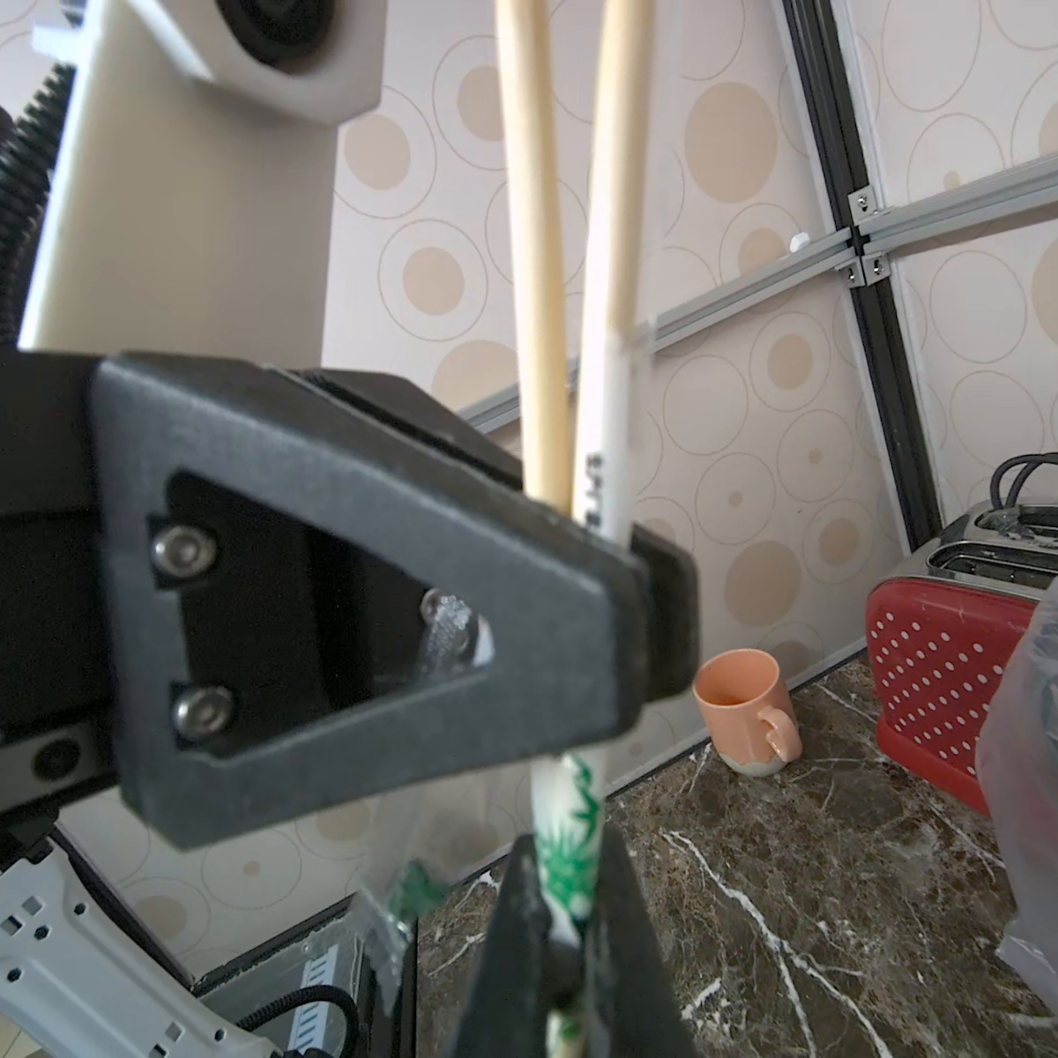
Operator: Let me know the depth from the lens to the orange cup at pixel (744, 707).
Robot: The camera is 56.9 centimetres from the orange cup at pixel (744, 707).
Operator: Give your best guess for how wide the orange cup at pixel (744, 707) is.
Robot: roughly 8.4 centimetres
